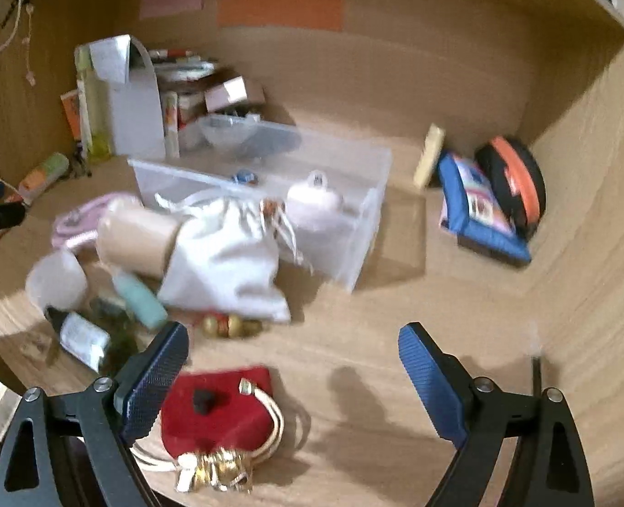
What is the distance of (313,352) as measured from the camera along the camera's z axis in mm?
205

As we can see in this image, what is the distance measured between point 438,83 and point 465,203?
206 mm

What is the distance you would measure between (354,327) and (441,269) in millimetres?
133

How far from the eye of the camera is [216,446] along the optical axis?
126 millimetres

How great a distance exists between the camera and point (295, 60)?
367mm

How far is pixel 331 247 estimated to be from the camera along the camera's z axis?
0.23 m

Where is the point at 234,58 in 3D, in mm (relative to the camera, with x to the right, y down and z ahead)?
(-123, -326, 376)

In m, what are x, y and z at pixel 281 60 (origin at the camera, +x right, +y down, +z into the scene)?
(-0.043, -0.306, 0.371)

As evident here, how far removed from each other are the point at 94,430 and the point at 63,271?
0.22 meters

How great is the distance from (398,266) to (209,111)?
0.35 metres

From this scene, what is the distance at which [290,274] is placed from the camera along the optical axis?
257 mm

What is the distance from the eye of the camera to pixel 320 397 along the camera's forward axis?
0.18m

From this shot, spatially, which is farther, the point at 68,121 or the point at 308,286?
the point at 68,121

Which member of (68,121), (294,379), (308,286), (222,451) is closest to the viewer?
(222,451)

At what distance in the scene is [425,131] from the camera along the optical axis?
0.40m

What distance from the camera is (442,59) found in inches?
12.33

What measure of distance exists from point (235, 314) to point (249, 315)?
0.01 meters

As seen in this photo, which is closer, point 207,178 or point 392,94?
point 207,178

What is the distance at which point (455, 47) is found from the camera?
0.29 meters

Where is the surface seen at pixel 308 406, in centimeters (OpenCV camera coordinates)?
(-0.1, 10.4, 17.3)

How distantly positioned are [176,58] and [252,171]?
0.25m

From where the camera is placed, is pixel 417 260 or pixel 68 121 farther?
pixel 68 121

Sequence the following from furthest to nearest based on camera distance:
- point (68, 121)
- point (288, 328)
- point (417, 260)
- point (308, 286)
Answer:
point (68, 121) → point (417, 260) → point (308, 286) → point (288, 328)
